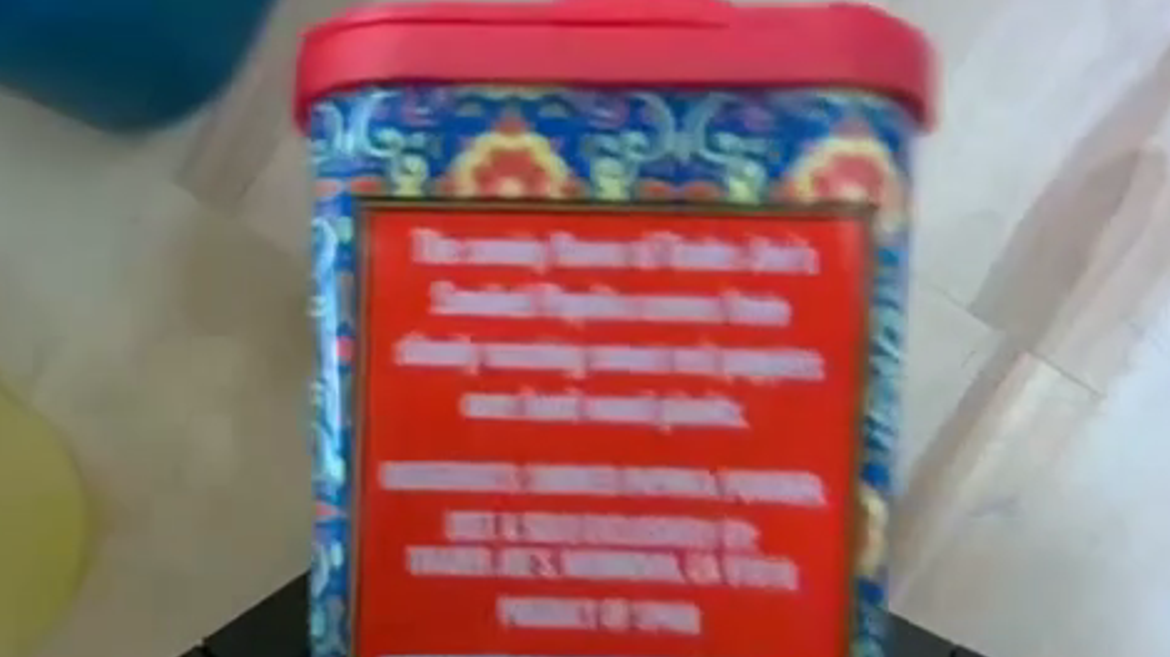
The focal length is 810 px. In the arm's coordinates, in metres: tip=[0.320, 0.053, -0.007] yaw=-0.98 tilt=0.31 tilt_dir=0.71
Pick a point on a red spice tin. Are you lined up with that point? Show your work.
Red spice tin: at (608, 352)
Spot straight below the gripper: (552, 574)
Error right in the picture ≈ 0.002 m
Error up in the picture ≈ 0.026 m
Picture right, in the arm's axes = (cos(yaw), sin(yaw)) = (cos(-0.98), sin(-0.98)) = (0.557, -0.830)
Picture up, in the arm's axes = (-sin(yaw), cos(yaw)) = (0.830, 0.557)
Move = error right × picture right + error up × picture up = 0.002 × (0.557, -0.830) + 0.026 × (0.830, 0.557) = (0.023, 0.013) m
New position = tip + move = (0.320, 0.053) + (0.023, 0.013) = (0.343, 0.066) m
Length of the move = √(0.023² + 0.013²) = 0.026 m
Lined up (within 0.02 m)? 0.026 ≥ 0.02, so no
